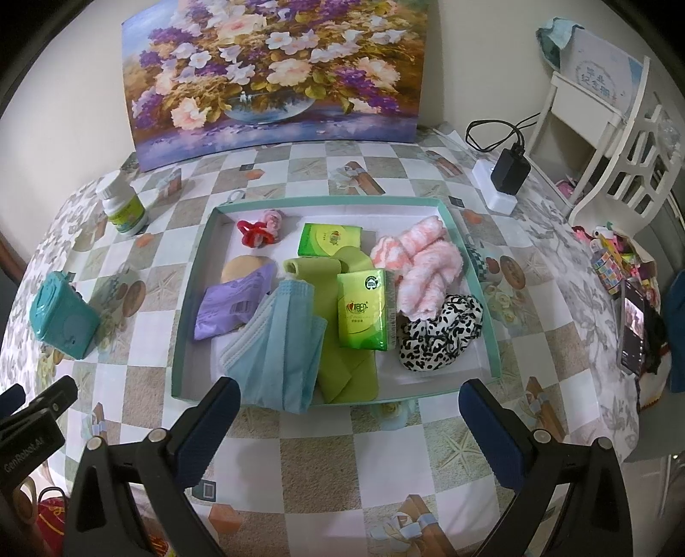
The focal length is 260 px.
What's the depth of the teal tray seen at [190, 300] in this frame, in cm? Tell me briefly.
Somewhere near 23.4 centimeters.

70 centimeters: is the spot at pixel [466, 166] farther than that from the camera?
Nope.

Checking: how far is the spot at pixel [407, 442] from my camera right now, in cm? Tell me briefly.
Estimated at 20.0 centimeters.

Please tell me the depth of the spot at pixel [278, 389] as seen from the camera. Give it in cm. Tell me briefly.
15.8 centimeters from the camera.

